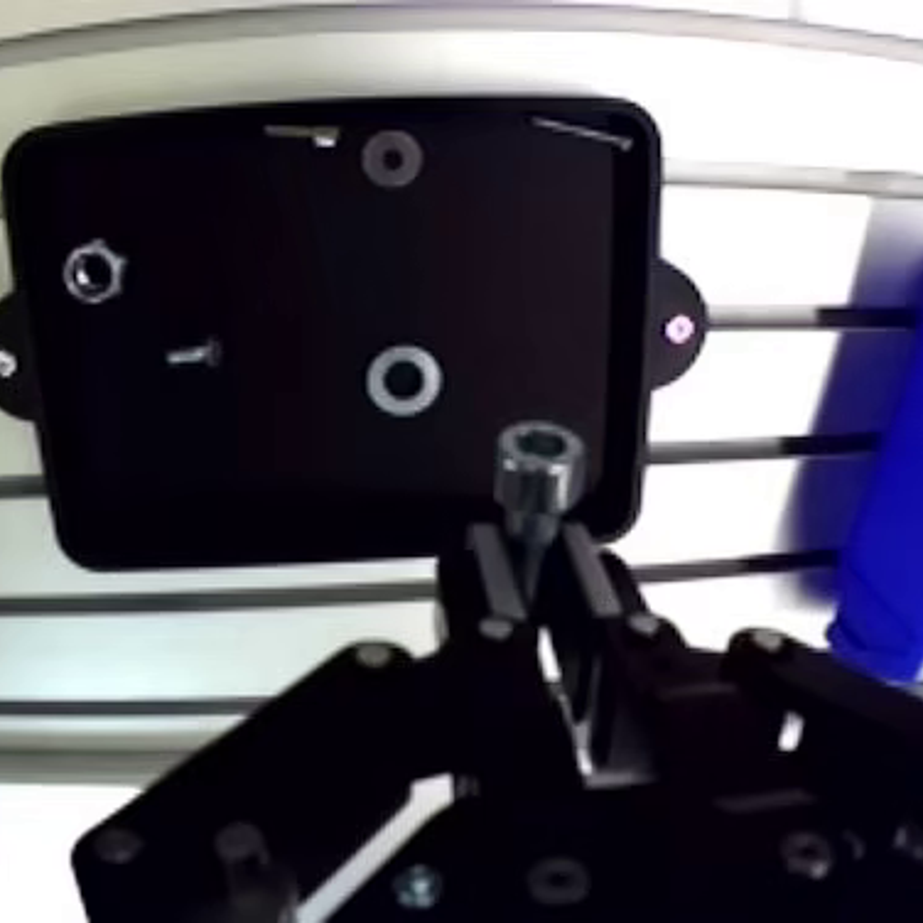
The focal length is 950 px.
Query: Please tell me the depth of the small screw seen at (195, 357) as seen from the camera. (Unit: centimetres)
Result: Estimated at 29.3 cm.
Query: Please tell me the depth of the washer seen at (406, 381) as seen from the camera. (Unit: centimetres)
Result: Estimated at 30.4 cm.
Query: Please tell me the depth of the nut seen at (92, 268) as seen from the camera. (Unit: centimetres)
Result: Estimated at 28.0 cm.
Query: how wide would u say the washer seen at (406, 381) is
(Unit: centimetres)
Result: That'd be about 2.5 cm.
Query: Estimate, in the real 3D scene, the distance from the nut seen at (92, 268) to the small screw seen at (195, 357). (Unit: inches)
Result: It comes to 1.7 in.
